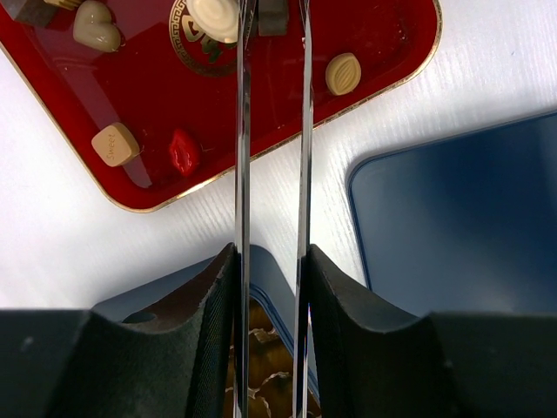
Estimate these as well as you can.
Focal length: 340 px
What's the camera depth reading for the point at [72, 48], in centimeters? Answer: 22.4 cm.
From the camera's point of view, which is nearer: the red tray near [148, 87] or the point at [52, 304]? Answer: The red tray near [148, 87].
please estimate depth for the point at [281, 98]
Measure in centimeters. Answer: 22.5 cm.
